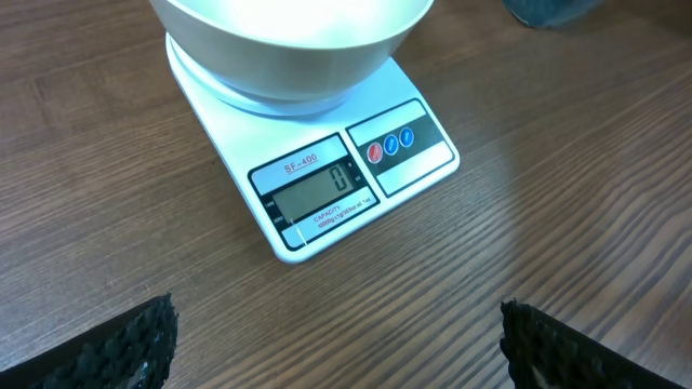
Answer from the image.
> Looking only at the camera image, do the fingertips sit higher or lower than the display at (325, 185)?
lower
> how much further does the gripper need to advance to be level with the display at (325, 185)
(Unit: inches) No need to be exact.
about 5 in
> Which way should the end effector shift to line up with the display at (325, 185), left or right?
left
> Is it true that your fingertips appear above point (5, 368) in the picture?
yes
